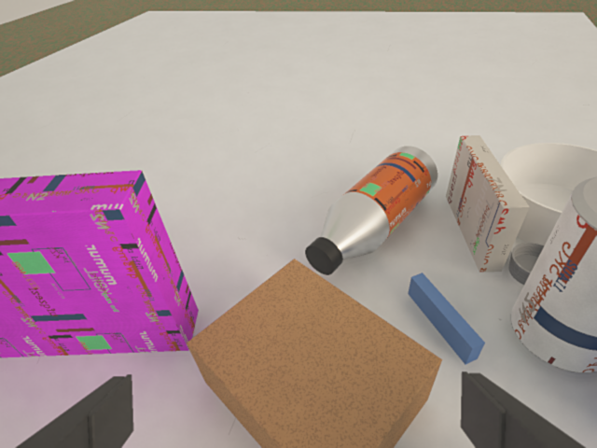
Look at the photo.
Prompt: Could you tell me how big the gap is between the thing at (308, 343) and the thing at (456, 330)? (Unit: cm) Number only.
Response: 4.0

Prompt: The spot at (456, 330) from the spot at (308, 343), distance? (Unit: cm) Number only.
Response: 11.1

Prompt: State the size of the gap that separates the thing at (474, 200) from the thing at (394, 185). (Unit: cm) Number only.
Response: 1.5

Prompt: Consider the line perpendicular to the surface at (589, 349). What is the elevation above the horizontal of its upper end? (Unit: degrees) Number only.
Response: 0

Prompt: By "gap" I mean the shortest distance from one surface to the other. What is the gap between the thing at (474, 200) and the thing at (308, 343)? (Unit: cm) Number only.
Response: 12.6

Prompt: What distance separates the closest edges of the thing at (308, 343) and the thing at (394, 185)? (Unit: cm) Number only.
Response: 2.7

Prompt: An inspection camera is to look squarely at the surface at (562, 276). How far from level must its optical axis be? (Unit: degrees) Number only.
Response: 0

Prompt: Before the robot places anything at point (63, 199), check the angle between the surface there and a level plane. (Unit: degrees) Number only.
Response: 0

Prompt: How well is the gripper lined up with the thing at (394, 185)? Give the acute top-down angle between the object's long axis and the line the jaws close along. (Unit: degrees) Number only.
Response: 49

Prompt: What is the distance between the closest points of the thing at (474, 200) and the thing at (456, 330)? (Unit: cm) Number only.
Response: 5.7

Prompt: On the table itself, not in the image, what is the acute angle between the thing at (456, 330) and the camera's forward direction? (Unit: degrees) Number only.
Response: 19

